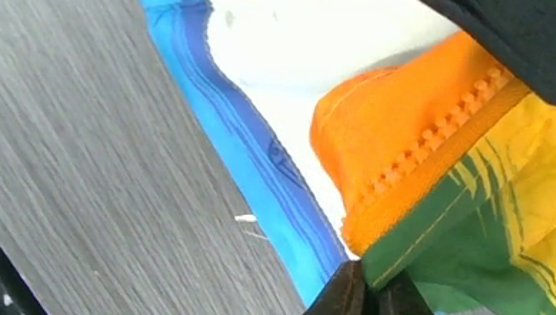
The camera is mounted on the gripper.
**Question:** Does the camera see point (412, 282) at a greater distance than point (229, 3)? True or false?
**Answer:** False.

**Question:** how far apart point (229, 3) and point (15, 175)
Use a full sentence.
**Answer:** The straight-line distance between point (229, 3) and point (15, 175) is 10.5 centimetres.

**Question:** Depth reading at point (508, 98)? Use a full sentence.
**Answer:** Along the camera's viewing axis, point (508, 98) is 11.7 centimetres out.

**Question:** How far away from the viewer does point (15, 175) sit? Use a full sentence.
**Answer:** The camera depth at point (15, 175) is 22.7 centimetres.

